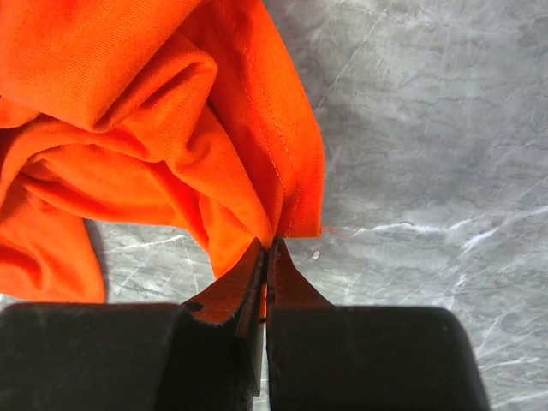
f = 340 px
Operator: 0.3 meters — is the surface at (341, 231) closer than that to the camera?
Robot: yep
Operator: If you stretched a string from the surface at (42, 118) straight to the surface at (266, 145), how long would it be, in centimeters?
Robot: Around 10.7 centimeters, point to point.
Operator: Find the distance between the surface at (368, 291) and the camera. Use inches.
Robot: 8.7 inches.
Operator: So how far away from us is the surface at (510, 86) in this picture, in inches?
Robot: It's roughly 5.5 inches from the lens.
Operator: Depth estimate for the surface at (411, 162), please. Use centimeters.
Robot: It's 16.5 centimeters away.
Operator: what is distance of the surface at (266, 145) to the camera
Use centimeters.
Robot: Depth: 15.8 centimeters.
